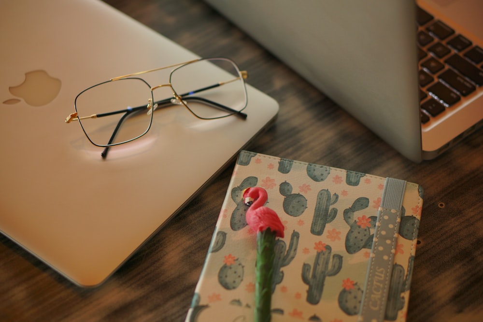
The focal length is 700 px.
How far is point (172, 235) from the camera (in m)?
0.469
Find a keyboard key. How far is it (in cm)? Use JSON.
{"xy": [457, 82], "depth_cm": 49.9}
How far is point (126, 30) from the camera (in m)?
0.532
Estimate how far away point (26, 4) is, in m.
0.538
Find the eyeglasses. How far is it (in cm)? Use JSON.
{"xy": [137, 101], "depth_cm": 50.0}
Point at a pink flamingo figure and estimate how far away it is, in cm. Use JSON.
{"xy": [261, 212], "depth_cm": 44.0}
